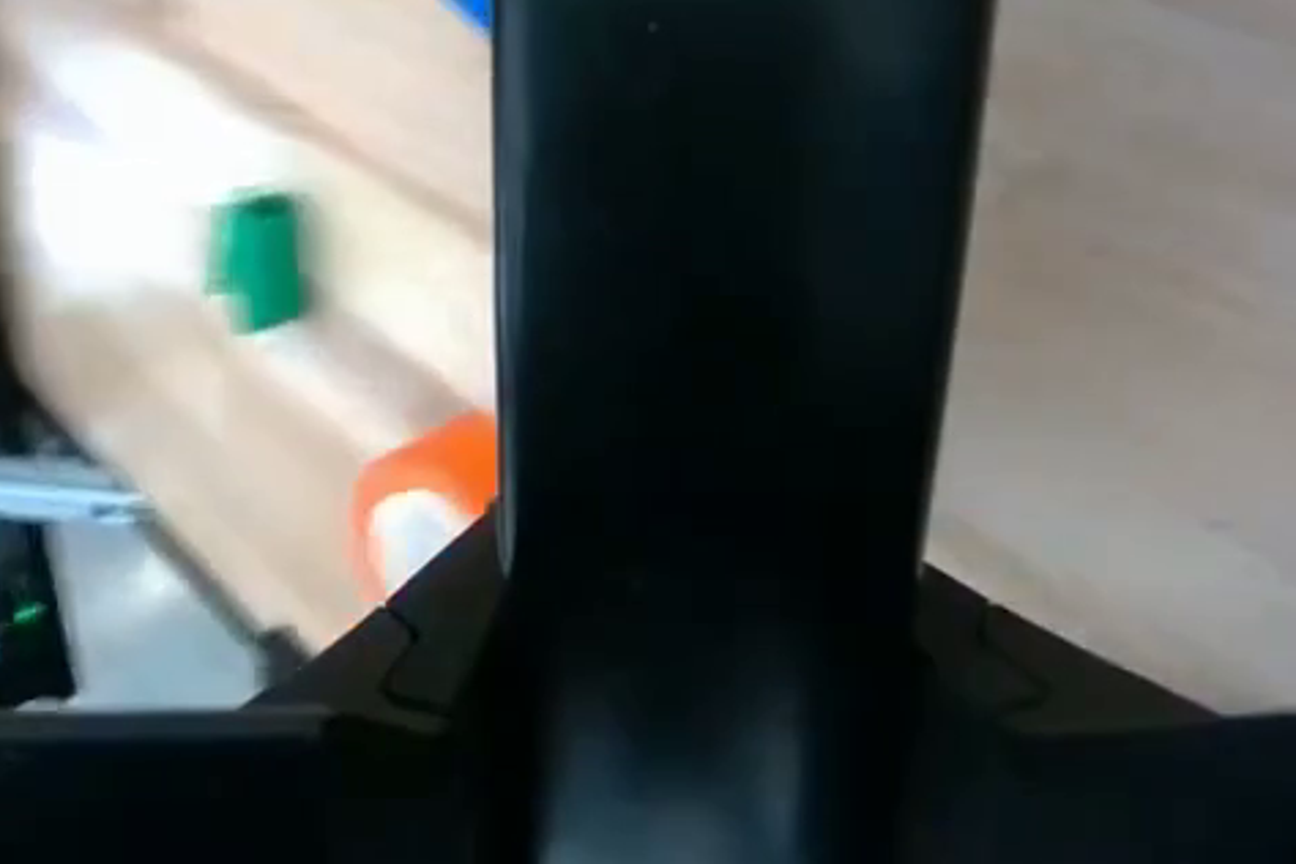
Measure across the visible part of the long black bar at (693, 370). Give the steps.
Physical span ≈ 3.0 cm
Edge pixels: (501, 369), (944, 372)
Span in the image = √((944 − 501)² + (372 − 369)²) = 443 px
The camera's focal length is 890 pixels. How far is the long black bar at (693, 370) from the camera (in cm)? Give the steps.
Distance = focal length × physical span / span in the image = 890 × 3.0 / 443 = 6.0 cm
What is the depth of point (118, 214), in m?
0.311
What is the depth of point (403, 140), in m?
0.202
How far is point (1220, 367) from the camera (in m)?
0.115
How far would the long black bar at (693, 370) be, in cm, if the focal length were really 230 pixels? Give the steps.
Distance = focal length × physical span / span in the image = 230 × 3.0 / 443 = 1.6 cm
